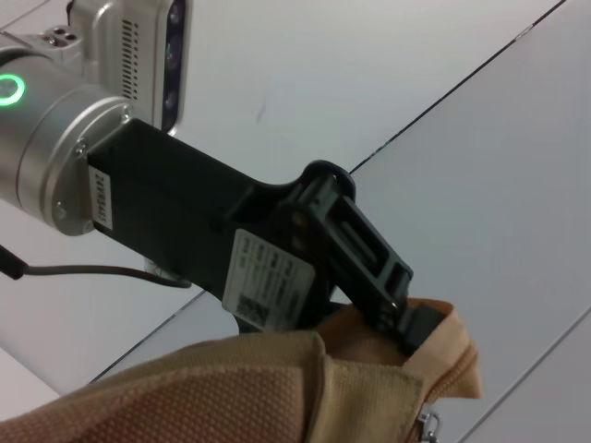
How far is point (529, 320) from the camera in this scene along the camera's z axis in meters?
0.571

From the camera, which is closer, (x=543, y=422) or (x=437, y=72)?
(x=543, y=422)

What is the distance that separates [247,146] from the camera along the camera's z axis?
2.351 ft

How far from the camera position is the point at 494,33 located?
88.3 centimetres

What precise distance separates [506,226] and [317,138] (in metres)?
0.270

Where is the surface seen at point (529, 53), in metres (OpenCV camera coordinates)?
(0.349, -0.261, 0.866)

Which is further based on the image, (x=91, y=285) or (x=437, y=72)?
(x=437, y=72)

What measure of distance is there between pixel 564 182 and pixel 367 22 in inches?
12.97

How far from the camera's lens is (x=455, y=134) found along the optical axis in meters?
0.789

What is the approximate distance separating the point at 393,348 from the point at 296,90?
601 mm

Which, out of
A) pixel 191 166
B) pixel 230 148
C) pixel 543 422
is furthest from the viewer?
pixel 230 148

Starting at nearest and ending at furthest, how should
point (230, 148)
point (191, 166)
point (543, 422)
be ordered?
point (191, 166)
point (543, 422)
point (230, 148)

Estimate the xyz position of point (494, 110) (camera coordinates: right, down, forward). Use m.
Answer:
(0.274, -0.160, 0.801)

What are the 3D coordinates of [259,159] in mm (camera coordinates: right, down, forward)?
(-56, -83, 729)

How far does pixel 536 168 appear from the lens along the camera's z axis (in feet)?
2.311

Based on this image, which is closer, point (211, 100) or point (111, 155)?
point (111, 155)

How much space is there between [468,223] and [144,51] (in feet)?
1.684

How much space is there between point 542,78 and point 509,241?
306 mm

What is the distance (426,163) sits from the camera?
30.20 inches

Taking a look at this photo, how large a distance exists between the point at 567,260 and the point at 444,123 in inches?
11.40

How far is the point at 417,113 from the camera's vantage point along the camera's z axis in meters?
0.858

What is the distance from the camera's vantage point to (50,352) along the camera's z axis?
23.22 inches

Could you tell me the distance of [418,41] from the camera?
2.670 ft
